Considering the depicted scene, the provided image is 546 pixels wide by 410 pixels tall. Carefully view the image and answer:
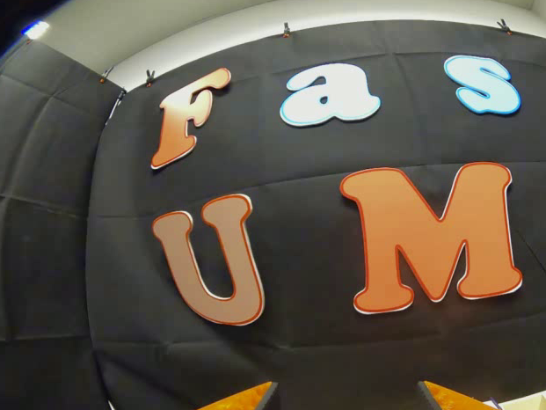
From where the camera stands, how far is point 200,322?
2.078 ft

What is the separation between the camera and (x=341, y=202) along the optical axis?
55.1 centimetres

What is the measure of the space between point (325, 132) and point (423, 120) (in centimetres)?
22.5

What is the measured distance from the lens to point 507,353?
35.2 centimetres

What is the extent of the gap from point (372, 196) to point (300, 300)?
276 mm

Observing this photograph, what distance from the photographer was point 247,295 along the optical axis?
21.54 inches

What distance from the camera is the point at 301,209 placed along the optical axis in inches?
22.69

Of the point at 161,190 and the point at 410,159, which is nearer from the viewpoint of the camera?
the point at 410,159

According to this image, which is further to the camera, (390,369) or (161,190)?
(161,190)

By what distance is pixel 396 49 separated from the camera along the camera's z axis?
0.635 m

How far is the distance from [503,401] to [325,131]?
84.0 cm

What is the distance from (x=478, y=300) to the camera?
412 mm

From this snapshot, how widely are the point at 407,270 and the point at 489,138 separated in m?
0.382

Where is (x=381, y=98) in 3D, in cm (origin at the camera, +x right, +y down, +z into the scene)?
(23.6, -29.9, 59.7)

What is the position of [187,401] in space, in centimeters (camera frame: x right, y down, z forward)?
(-29.4, 60.2, 59.7)

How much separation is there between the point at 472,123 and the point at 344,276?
19.10 inches

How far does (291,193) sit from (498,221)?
0.433 metres

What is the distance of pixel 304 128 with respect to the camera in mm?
634

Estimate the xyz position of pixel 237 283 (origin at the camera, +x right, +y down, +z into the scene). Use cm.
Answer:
(-7.7, 17.8, 55.4)

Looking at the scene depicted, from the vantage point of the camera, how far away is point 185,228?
64.9 centimetres
